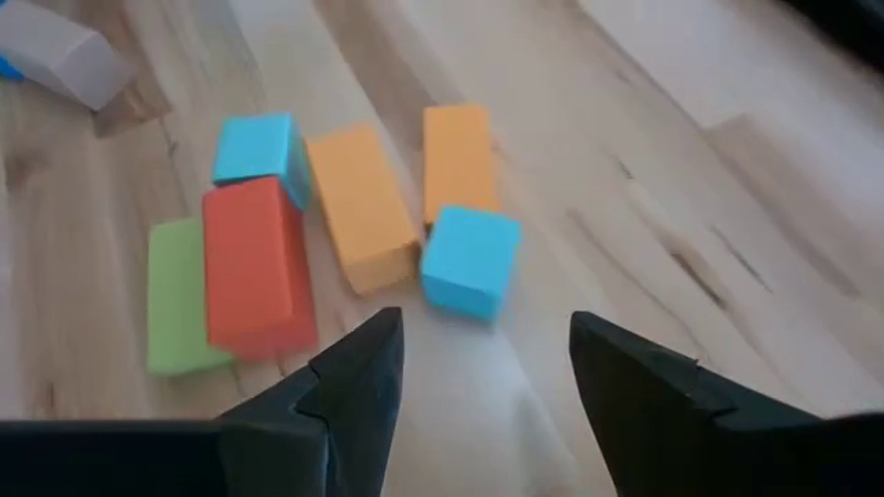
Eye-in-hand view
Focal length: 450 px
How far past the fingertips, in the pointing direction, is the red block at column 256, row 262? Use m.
0.049

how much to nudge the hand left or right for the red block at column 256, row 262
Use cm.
left: 7.8

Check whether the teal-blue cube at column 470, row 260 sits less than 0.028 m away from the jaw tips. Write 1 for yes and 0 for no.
0

